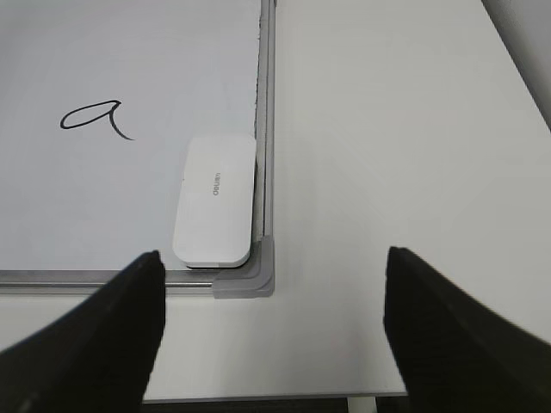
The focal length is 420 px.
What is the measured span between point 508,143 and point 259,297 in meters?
0.280

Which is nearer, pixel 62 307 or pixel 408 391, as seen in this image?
pixel 408 391

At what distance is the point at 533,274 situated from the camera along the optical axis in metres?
0.331

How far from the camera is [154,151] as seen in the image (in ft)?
1.337

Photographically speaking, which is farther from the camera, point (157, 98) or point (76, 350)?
point (157, 98)

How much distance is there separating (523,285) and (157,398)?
281 mm

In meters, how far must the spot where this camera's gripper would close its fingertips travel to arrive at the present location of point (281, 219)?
0.245

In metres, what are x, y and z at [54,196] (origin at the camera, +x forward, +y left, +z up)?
(0.380, 0.199, -0.005)

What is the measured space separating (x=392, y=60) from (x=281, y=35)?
135 mm

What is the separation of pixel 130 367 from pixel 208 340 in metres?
0.228

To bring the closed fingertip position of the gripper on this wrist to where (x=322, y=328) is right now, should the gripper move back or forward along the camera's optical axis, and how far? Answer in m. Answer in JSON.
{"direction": "forward", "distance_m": 0.191}

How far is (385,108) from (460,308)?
0.376 m

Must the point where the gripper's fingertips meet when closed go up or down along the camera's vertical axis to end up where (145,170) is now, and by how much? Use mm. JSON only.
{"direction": "up", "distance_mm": 44}

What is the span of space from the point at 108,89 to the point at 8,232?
18.1cm

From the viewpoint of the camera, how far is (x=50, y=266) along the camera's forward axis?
34.0 cm

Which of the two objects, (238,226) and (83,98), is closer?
(238,226)

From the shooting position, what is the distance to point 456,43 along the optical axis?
0.497m

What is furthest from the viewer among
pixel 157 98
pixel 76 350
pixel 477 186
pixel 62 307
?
pixel 157 98

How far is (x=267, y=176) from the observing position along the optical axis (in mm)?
384

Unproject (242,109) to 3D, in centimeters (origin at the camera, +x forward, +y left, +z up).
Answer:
(43.4, 3.6, 8.3)

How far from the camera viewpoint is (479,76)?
1.524ft

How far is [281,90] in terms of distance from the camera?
18.06 inches

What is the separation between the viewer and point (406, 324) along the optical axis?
0.345 ft

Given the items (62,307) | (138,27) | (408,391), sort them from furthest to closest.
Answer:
(138,27) > (62,307) > (408,391)

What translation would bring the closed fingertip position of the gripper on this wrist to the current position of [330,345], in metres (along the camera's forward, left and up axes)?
(0.184, -0.039, -0.086)

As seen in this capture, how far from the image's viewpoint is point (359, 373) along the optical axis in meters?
0.294

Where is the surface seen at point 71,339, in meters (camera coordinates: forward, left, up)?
(0.075, 0.036, -0.026)
